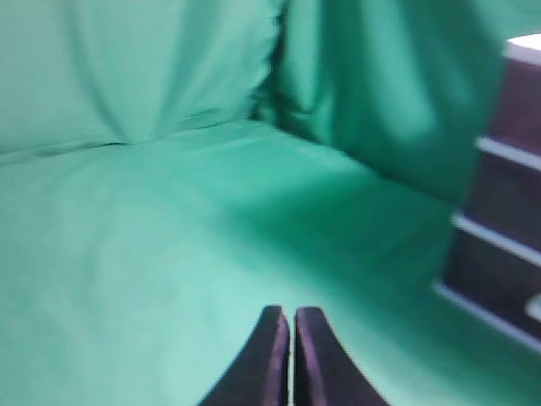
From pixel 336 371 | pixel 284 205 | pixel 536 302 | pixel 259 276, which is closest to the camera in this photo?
pixel 336 371

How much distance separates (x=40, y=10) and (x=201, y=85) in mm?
293

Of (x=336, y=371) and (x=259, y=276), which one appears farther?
(x=259, y=276)

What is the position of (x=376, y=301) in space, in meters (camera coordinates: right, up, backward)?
(0.122, -0.114, -0.584)

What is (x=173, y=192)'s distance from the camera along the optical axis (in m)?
0.79

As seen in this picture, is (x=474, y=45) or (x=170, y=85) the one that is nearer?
(x=474, y=45)

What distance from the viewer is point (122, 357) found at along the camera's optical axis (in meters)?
0.50

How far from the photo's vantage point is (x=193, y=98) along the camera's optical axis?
956 mm

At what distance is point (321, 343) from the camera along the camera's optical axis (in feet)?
0.32

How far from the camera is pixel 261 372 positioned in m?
0.09

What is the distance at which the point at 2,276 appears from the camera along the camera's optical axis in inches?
23.63

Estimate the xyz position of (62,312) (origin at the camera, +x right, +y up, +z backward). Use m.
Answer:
(-0.218, -0.114, -0.551)

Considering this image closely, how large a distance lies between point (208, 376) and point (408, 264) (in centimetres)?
29.9

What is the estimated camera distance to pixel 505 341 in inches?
21.21

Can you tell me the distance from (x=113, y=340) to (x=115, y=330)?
0.01 m

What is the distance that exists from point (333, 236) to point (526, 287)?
10.14 inches

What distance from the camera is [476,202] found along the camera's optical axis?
529 mm

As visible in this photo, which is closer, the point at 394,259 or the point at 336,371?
the point at 336,371

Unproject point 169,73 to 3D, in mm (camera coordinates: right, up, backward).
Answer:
(-178, 229, -901)

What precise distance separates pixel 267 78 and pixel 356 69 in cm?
22.2

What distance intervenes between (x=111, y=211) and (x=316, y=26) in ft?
1.63

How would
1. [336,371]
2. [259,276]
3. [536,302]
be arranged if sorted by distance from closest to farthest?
[336,371]
[536,302]
[259,276]

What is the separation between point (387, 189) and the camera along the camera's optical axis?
2.707ft
